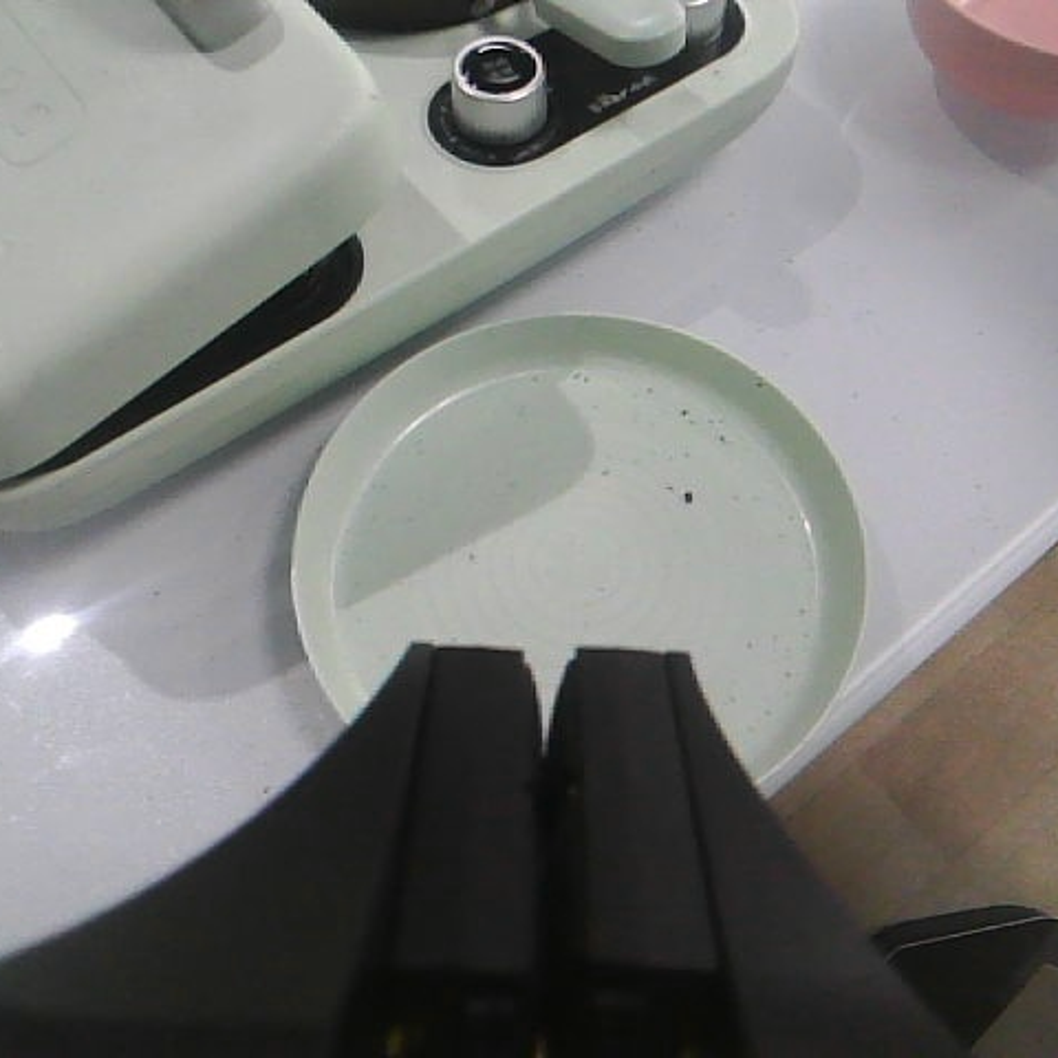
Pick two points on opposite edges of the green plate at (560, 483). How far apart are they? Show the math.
Physical size ≈ 18.4 cm
Opposite edges: (306, 491), (862, 573)
Size in the image = √((862 − 306)² + (573 − 491)²) = 562 px
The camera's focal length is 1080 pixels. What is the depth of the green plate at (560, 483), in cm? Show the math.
Depth = focal length × physical size / size in the image = 1080 × 18.4 / 562 = 35.4 cm
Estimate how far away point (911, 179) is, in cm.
46.0
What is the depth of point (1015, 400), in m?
0.404
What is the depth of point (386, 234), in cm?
36.4
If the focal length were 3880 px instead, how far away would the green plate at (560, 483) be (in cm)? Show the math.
Depth = focal length × physical size / size in the image = 3880 × 18.4 / 562 = 127.0 cm
